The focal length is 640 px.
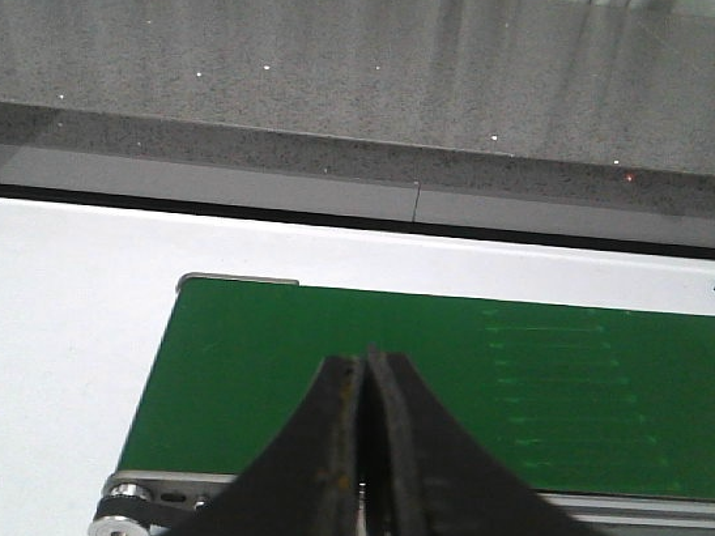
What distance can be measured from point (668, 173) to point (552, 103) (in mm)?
156

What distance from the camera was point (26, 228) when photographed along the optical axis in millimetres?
569

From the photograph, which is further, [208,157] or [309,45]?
[309,45]

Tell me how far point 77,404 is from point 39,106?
277 mm

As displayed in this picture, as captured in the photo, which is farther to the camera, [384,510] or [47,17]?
[47,17]

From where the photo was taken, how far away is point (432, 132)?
58.9cm

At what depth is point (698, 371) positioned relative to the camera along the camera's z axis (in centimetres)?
40.4

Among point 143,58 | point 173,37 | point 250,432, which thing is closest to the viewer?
point 250,432

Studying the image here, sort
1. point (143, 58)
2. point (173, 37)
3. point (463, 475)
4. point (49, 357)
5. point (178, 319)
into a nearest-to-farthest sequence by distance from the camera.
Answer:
point (463, 475)
point (178, 319)
point (49, 357)
point (143, 58)
point (173, 37)

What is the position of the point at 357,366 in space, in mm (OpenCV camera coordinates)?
(0, 17, 111)

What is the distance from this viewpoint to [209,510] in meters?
0.066

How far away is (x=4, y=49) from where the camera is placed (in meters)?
0.645

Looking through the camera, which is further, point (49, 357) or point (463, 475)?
point (49, 357)

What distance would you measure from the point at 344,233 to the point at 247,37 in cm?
30.5

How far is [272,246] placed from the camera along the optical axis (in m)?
0.586

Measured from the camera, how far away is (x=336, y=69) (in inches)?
27.50

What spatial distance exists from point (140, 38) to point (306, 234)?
1.036ft

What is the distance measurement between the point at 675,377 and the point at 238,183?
395 millimetres

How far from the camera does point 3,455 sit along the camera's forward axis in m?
0.386

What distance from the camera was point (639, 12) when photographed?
1.073 meters

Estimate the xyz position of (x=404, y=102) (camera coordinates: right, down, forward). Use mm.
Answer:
(47, -167, 641)

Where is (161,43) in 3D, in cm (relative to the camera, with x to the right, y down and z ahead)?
(-21.6, -24.8, 70.6)

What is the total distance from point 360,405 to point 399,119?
20.79 inches
